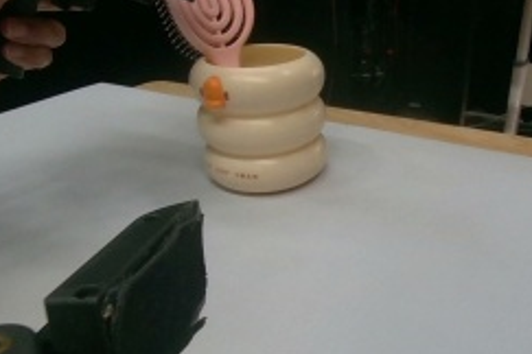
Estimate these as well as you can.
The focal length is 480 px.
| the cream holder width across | 94 millimetres |
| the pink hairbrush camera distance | 337 millimetres |
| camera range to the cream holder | 339 millimetres |
